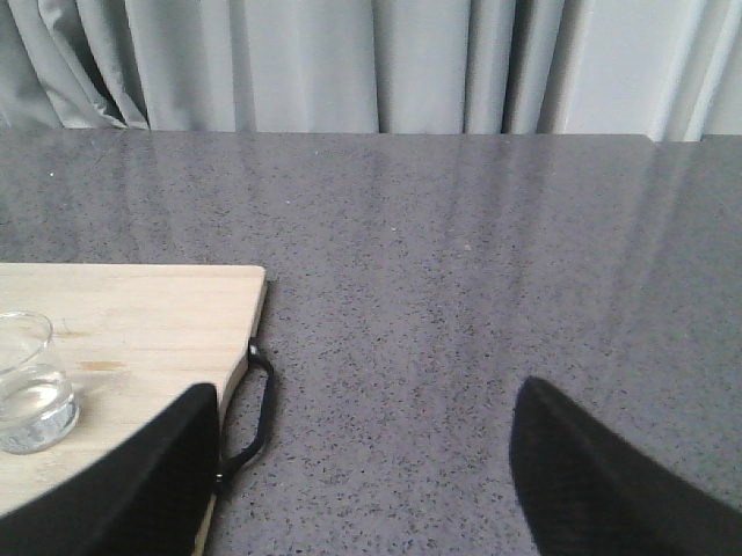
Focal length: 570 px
1. In the picture, is moving to the wooden board seen at (143, 330) from the centre a move towards or away from the left edge?
towards
2. If the gripper swept sideways toward the black strap seen at (269, 404), which of its sides, left or right, would the gripper reach last, as seen from the camera?
left
